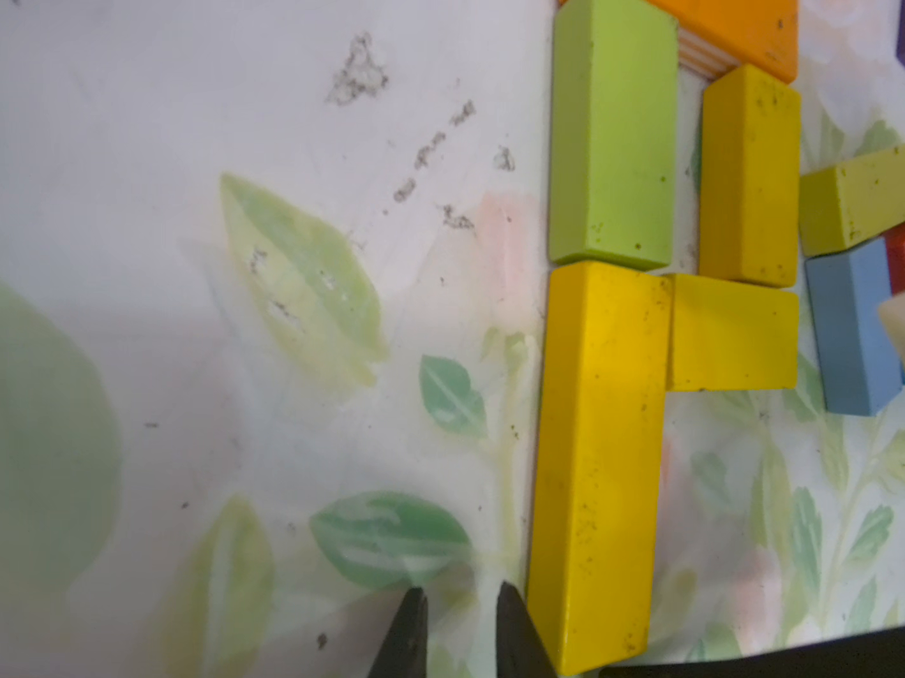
Relative to the end effector, the short yellow block at column 731, row 323 falls on the right.
Getting the TCP in line with the long yellow painted rectangular block at column 608, row 304 takes three centimetres to the right and six centimetres up.
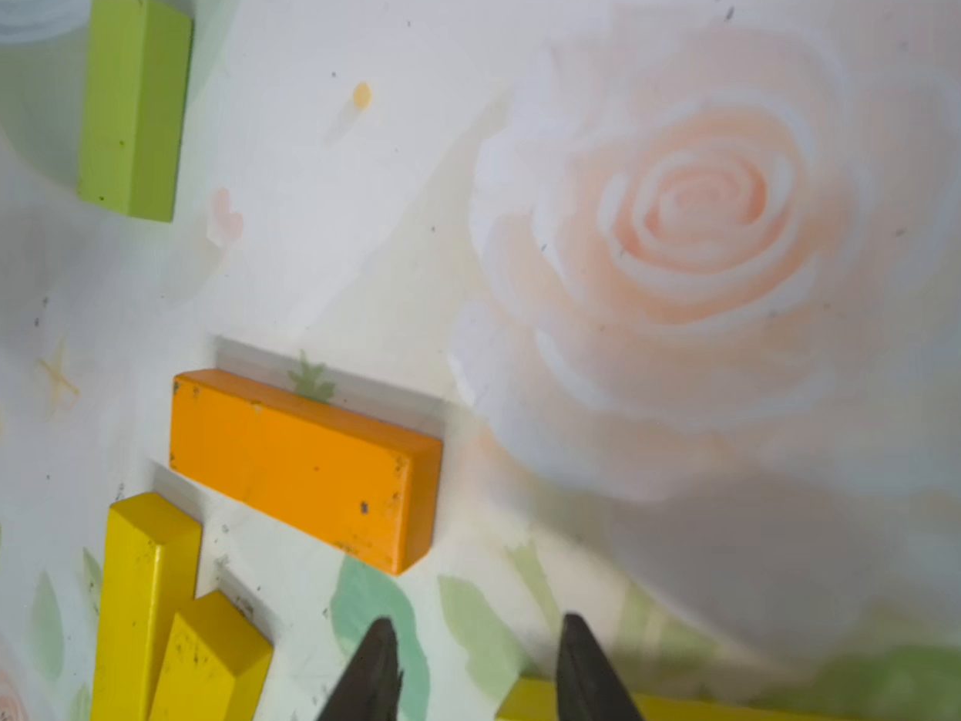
Relative to the end effector, the long yellow block at column 152, row 540 falls on the left.
Getting the TCP in line with the olive-yellow block at column 220, row 656 takes eight centimetres to the left and six centimetres down.
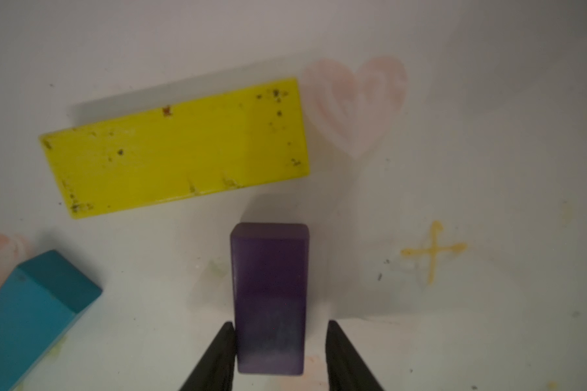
Relative to the end effector, the yellow block at column 225, row 141 falls on the left.
Getting the TCP in line with the purple block at column 269, row 247 takes zero centimetres to the left and four centimetres up.
